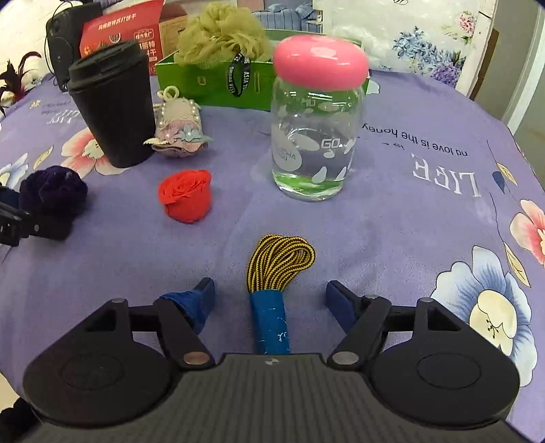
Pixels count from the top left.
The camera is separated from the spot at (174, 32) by 14.5 in.
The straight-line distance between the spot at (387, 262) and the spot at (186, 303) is 5.5 in.
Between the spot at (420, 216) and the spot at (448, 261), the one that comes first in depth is the spot at (448, 261).
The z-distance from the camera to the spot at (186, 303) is 3.8 in.
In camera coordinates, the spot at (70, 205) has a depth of 6.8 in.
